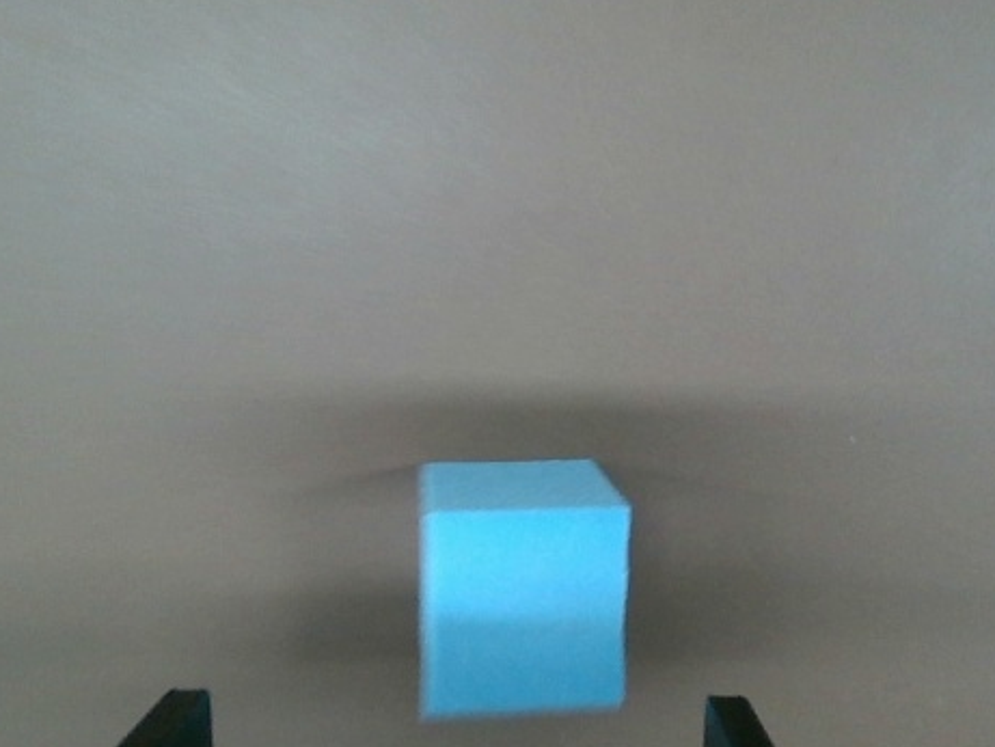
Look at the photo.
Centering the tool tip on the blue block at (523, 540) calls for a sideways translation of 1.2 centimeters to the right.
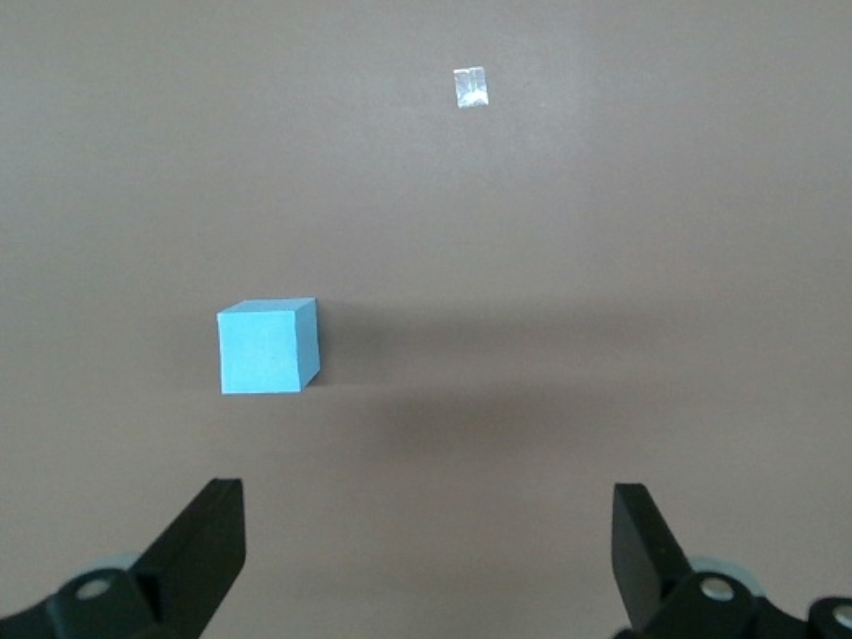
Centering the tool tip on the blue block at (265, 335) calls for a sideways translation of 13.7 centimeters to the left.
